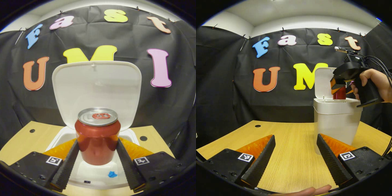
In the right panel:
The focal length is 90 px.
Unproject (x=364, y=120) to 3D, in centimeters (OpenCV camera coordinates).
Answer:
(73.8, 26.3, 66.1)

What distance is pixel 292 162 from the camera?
24.7cm

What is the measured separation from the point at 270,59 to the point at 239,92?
508 mm

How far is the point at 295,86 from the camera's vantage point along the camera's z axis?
31.12 inches

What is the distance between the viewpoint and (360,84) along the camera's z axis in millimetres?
187

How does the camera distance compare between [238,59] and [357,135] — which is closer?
[357,135]

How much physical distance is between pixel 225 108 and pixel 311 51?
1.099 metres

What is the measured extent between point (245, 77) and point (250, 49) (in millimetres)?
417

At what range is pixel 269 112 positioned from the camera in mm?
796

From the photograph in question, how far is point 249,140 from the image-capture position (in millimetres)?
385

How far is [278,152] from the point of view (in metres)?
0.306

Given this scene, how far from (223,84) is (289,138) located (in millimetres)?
825

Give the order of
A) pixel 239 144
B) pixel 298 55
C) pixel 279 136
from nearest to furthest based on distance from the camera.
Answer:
pixel 239 144, pixel 279 136, pixel 298 55

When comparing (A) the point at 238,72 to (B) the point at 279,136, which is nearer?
(B) the point at 279,136

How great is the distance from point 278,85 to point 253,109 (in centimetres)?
36.9

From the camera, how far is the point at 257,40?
2.618 feet

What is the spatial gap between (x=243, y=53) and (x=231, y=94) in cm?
58.2

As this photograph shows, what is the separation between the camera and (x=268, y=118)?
31.35 inches

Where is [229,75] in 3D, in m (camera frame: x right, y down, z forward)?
(-0.697, -0.283, 0.715)

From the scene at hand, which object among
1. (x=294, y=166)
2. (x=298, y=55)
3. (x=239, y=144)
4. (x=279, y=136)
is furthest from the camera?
(x=298, y=55)

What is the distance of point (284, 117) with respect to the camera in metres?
0.790

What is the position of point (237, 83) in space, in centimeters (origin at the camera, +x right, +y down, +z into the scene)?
(-61.0, -18.4, 79.4)

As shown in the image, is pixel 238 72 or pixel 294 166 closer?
pixel 294 166
